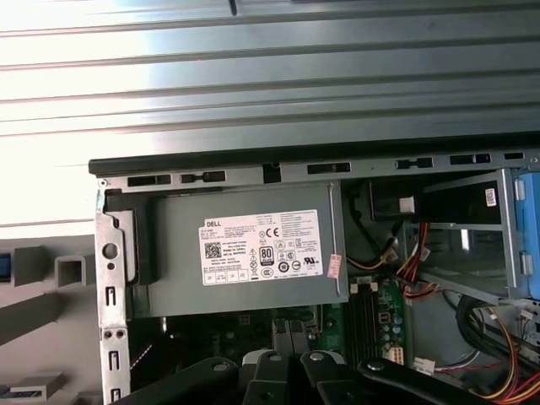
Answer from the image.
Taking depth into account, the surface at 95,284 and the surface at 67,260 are 5 centimeters apart.
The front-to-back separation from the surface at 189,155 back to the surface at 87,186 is 17 centimeters.
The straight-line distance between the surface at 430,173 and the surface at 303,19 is 27 centimeters.
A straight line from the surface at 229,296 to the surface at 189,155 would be 9 centimeters long.
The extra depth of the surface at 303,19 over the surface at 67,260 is 6 centimeters.
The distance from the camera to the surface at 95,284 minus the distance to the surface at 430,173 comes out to 15 centimeters.
